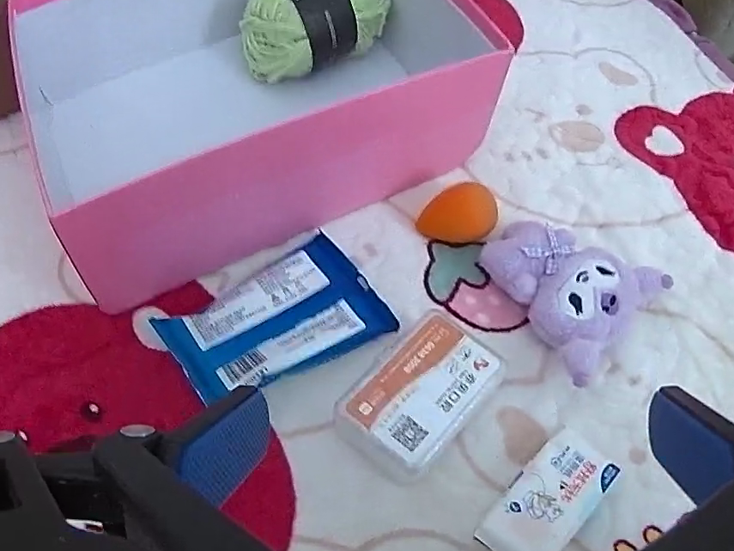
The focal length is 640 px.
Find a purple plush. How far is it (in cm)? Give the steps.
Location: (582, 297)
Opposite edges: (504, 230), (623, 331)
Apparent size = √((623 − 504)² + (331 − 230)²) = 156 px
True size ≈ 9.9 cm
Depth = focal length × true size / apparent size = 640 × 9.9 / 156 = 40.6 cm
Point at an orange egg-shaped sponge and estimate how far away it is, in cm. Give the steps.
Location: (457, 216)
Opposite edges: (416, 221), (497, 207)
Apparent size = √((497 − 416)² + (221 − 207)²) = 82 px
True size ≈ 5.3 cm
Depth = focal length × true size / apparent size = 640 × 5.3 / 82 = 41.4 cm
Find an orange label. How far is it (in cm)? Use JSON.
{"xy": [434, 339], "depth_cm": 35.7}
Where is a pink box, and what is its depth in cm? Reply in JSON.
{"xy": [267, 154], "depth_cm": 32.4}
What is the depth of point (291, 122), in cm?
31.5
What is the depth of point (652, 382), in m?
0.387
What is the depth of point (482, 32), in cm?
39.9
